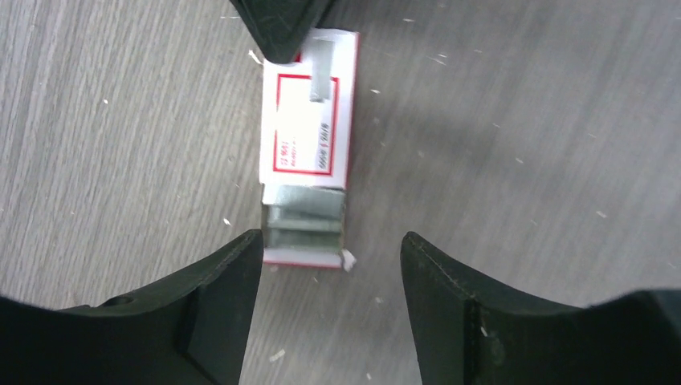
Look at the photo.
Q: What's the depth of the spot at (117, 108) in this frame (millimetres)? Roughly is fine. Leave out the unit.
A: 160
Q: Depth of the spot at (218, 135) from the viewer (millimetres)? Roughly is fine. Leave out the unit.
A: 163
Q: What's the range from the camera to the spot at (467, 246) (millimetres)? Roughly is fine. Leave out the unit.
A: 176
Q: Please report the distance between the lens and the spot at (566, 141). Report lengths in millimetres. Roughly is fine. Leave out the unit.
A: 168
